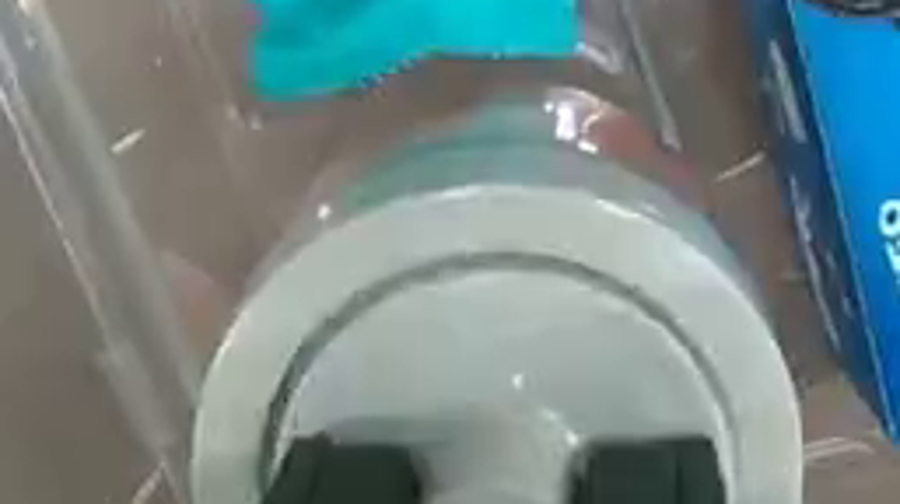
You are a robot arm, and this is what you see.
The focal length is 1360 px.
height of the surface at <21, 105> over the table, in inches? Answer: 0.0 inches
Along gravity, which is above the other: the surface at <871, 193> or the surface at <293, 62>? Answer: The surface at <293, 62>
